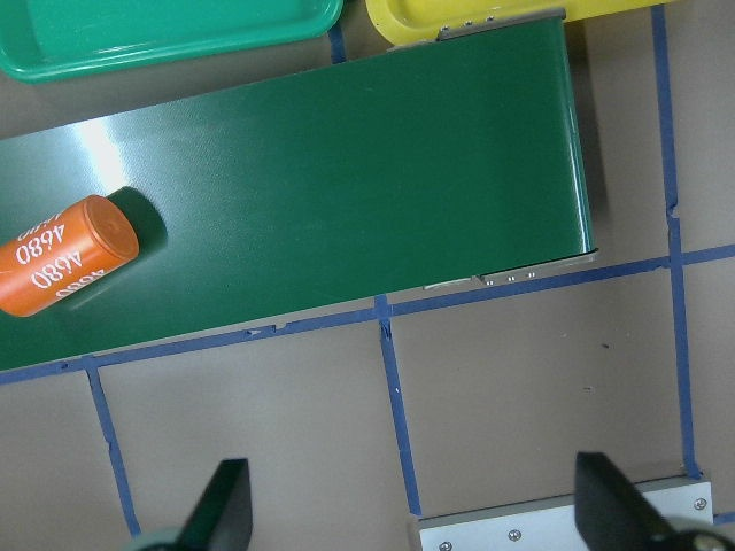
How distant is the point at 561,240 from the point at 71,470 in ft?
1.438

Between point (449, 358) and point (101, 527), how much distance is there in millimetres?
339

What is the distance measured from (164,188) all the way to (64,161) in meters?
0.067

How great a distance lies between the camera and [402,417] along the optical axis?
0.448 m

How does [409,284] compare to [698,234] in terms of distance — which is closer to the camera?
[409,284]

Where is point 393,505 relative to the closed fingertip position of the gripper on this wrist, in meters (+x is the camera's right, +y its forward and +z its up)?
(0.009, 0.303, -0.142)

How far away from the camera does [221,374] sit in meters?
0.440

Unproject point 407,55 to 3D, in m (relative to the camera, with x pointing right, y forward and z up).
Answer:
(0.023, 0.330, 0.136)

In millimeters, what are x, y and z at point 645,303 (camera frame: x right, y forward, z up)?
(223, 430, -23)

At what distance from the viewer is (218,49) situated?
1.222 ft

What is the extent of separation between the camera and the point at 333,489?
46.0cm

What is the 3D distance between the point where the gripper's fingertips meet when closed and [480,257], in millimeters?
210

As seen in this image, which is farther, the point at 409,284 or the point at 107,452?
the point at 107,452

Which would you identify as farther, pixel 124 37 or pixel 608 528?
pixel 124 37

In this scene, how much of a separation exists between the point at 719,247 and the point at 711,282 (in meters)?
0.029

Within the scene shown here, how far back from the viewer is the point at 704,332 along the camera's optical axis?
1.428 ft

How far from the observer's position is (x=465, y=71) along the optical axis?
0.331 m

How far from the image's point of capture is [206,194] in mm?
346

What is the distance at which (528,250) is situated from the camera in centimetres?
34.8

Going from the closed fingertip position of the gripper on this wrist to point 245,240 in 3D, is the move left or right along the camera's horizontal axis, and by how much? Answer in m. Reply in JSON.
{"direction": "left", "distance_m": 0.093}

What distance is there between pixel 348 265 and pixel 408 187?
6.4cm

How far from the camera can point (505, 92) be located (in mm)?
333

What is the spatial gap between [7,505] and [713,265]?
62.8 cm

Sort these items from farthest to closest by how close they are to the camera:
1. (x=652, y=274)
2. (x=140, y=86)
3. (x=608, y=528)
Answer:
(x=652, y=274) > (x=140, y=86) > (x=608, y=528)

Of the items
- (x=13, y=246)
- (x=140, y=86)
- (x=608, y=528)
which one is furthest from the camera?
(x=140, y=86)

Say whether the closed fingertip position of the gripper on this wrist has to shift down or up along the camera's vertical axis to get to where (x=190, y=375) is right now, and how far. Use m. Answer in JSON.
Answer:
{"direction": "down", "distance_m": 0.025}

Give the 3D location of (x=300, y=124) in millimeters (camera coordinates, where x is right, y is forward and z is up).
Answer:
(-44, 338, 96)
